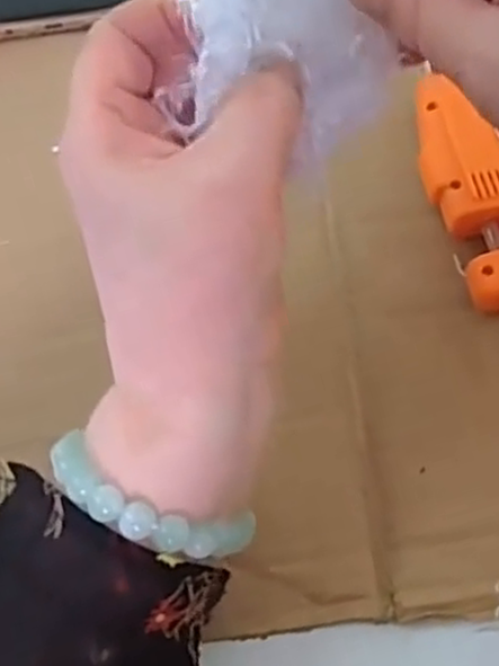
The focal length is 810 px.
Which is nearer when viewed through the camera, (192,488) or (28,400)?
(192,488)

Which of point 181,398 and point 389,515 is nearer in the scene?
point 181,398

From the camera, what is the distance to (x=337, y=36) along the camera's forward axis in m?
0.250

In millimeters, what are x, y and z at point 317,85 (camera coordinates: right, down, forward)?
(22, -78, 255)

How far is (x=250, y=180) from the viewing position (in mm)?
217

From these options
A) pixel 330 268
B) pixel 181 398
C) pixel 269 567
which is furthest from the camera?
pixel 330 268

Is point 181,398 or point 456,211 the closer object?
point 181,398

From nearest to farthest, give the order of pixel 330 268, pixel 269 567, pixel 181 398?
pixel 181 398 < pixel 269 567 < pixel 330 268

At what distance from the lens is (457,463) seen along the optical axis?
1.002 feet

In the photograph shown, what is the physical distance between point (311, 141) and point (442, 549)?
153mm

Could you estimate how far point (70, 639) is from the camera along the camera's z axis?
22.9 cm

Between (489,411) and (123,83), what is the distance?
0.591 feet

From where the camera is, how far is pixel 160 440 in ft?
0.743

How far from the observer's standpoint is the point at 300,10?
24.4 centimetres

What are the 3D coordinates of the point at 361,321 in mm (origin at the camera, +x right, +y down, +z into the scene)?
(47, -5, 335)

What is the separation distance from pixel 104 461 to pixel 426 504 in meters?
0.129

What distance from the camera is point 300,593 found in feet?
0.972

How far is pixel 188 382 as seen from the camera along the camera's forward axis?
0.222 m

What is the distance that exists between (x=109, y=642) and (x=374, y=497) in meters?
0.117

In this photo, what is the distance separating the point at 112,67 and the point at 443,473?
185 mm

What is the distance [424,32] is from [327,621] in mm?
203

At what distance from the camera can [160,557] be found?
0.748ft

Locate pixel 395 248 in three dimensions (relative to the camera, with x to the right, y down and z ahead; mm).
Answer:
(63, -36, 341)
